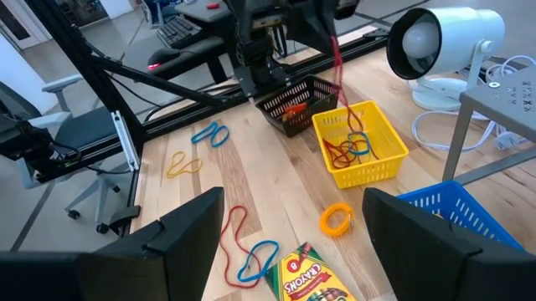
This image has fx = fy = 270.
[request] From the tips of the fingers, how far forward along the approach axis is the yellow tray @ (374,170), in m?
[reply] Something like 0.267 metres.
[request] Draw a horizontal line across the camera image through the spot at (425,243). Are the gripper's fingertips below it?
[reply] No.
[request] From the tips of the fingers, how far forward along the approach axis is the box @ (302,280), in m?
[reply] Something like 0.158 metres.
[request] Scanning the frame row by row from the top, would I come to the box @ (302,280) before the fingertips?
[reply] No.
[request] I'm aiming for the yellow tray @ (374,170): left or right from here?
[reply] The yellow tray @ (374,170)? right.
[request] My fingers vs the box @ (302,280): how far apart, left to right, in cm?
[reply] Around 3.2 centimetres right.
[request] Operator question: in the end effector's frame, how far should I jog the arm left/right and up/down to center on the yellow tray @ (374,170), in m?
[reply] It's 0.145 metres right and 0.110 metres down in the gripper's frame.
